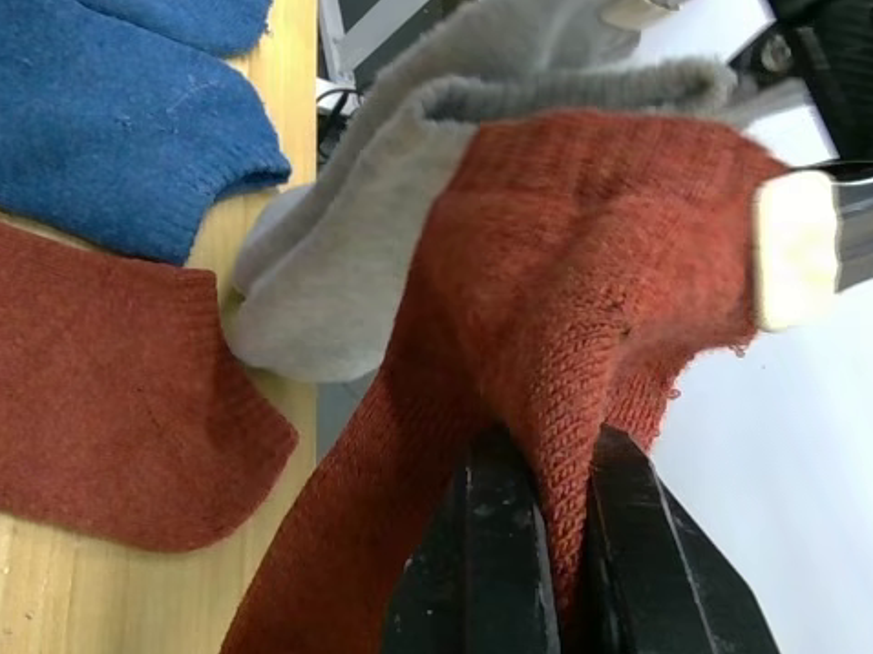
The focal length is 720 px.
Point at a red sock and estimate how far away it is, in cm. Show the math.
Location: (75, 395)
Opposite edges: (50, 521), (107, 257)
Apparent size = sqrt((107 - 50)^2 + (521 - 257)^2) = 270 px
Actual size ≈ 9.0 cm
Distance from the camera = focal length * actual size / apparent size = 720 * 9.0 / 270 = 24.0 cm
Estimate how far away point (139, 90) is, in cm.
27.2
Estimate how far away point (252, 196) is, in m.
0.301
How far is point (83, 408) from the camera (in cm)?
22.8
